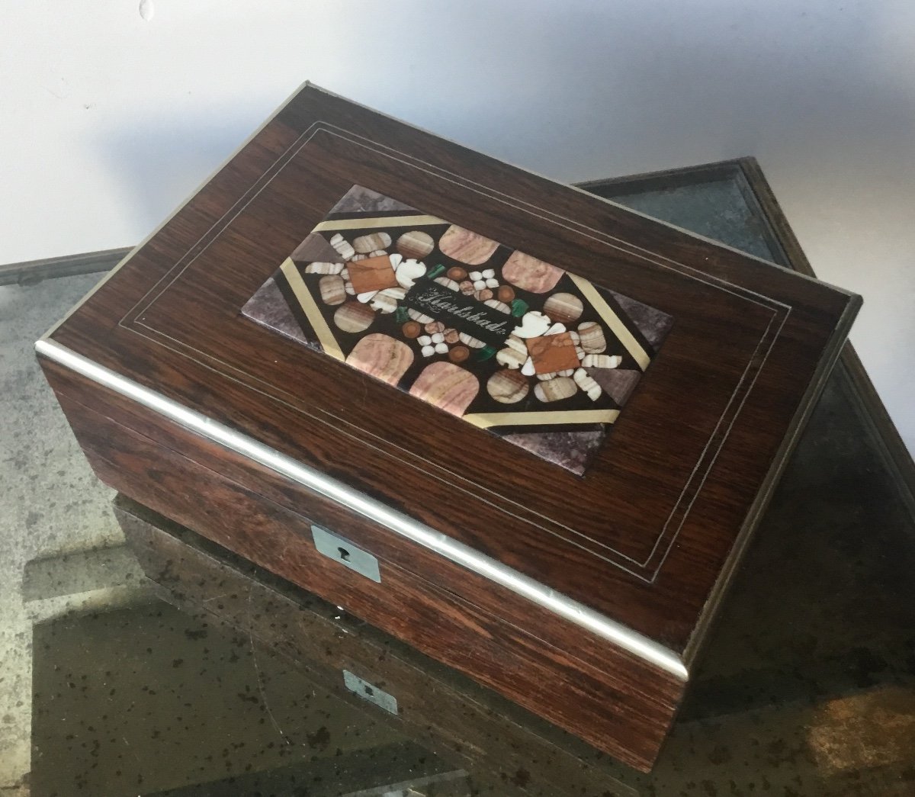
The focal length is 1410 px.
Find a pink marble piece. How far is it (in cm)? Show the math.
Position in the image: (447, 387)
Edge pixels: (415, 381), (479, 392)
Size in pixels = √((479 - 415)² + (392 - 381)²) = 65 px
True size ≈ 2.4 cm
Depth = focal length · true size / size in pixels = 1410 · 2.4 / 65 = 52.1 cm
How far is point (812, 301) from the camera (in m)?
0.551
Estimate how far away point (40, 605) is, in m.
0.592
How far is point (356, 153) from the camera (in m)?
0.599
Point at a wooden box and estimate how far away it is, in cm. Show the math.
Position in the image: (453, 406)
Edge pixels: (101, 284), (760, 508)
Size in pixels = √((760 - 101)² + (508 - 284)²) = 696 px
True size ≈ 26.3 cm
Depth = focal length · true size / size in pixels = 1410 · 26.3 / 696 = 53.3 cm
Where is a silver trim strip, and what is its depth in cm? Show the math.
Position in the image: (374, 512)
Edge pixels: (40, 342), (685, 667)
Size in pixels = √((685 - 40)² + (667 - 342)²) = 722 px
True size ≈ 25.6 cm
Depth = focal length · true size / size in pixels = 1410 · 25.6 / 722 = 50.0 cm
